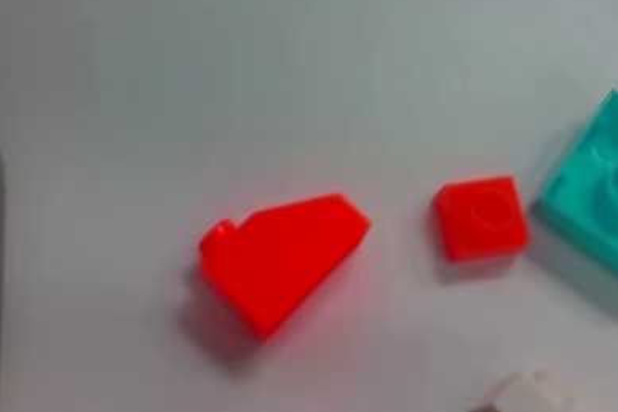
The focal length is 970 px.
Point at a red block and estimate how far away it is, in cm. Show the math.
Pixel: (264, 265)
Edges: (224, 298), (327, 195)
Apparent size = sqrt((327 - 224)**2 + (298 - 195)**2) = 146 px
True size ~ 3.0 cm
Depth = focal length * true size / apparent size = 970 * 3.0 / 146 = 19.9 cm
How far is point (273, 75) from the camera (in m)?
0.23
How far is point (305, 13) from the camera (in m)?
0.23
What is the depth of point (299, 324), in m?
0.21
